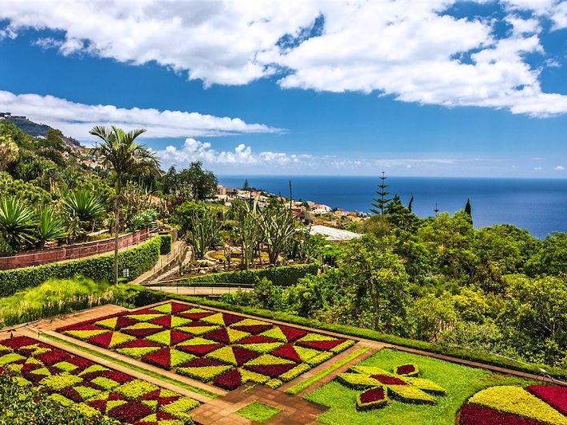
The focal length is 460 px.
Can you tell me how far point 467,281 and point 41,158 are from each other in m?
67.1

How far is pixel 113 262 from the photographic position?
2617cm

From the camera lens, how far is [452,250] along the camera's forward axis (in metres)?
34.4

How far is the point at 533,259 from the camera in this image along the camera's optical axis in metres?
30.6

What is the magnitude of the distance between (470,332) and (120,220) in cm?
2823

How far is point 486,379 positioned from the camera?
13.5 meters

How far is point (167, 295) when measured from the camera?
2221 cm

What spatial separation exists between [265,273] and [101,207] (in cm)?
1161

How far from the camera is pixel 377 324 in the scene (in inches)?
773

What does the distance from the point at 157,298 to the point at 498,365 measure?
14772mm

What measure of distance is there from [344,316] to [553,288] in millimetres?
8133

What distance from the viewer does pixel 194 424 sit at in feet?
34.7

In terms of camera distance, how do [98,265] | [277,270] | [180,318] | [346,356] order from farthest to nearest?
[277,270]
[98,265]
[180,318]
[346,356]

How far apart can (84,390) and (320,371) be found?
21.6ft

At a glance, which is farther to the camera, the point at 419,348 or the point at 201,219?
the point at 201,219

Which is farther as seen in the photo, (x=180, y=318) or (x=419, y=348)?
(x=180, y=318)

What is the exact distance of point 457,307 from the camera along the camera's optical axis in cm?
2117

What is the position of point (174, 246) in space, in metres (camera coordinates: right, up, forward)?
(-9.36, -2.94, 39.52)

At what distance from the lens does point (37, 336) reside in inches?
647

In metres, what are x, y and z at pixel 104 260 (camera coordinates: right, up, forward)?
(-9.94, -2.67, 25.55)

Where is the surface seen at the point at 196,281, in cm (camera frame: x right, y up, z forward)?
(-531, -424, 2818)

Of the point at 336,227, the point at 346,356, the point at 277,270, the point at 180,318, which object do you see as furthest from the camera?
the point at 336,227

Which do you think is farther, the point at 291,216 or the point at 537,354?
the point at 291,216
